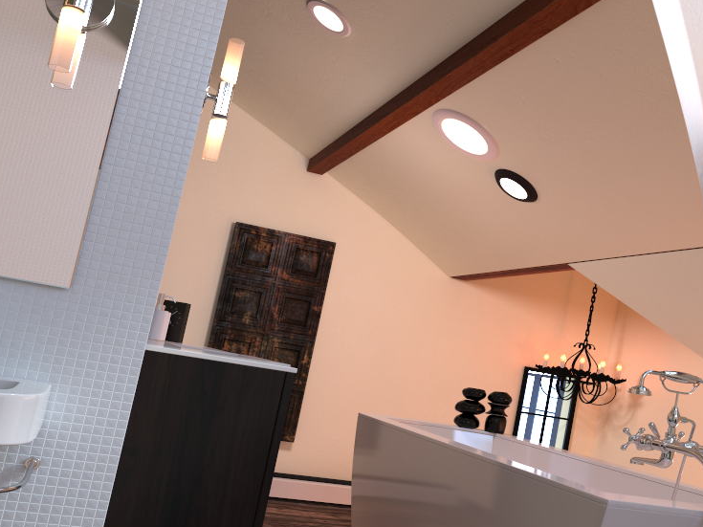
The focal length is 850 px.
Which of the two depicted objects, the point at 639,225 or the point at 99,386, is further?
the point at 639,225

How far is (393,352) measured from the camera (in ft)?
18.2

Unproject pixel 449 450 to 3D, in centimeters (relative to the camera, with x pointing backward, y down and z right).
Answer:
(-299, 67, 35)

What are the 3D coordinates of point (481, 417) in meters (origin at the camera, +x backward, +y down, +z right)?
(-5.72, 1.05, 0.89)

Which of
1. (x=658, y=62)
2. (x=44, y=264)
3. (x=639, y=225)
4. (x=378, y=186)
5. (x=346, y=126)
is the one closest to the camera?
(x=44, y=264)

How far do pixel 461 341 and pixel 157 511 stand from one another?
3.90 metres

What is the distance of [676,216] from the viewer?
3.24 meters

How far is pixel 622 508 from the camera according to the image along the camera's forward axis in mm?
2069

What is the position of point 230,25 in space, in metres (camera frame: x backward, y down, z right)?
(-4.35, -1.20, -0.60)

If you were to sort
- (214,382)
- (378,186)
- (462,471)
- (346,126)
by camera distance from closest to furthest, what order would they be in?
(214,382) < (462,471) < (346,126) < (378,186)

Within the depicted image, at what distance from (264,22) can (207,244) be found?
1626mm

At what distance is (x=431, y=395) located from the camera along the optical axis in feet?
18.4

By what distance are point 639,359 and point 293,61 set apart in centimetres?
312

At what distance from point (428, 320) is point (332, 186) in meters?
1.10

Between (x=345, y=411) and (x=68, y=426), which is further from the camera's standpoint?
(x=345, y=411)

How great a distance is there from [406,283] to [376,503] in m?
2.22

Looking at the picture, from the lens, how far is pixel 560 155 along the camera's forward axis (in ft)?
11.3

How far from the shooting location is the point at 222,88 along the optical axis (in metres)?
2.27

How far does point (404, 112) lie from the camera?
152 inches

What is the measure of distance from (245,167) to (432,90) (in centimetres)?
211

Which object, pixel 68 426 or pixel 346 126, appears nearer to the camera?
pixel 68 426

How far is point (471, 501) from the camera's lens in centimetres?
275

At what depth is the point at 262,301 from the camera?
5275 mm
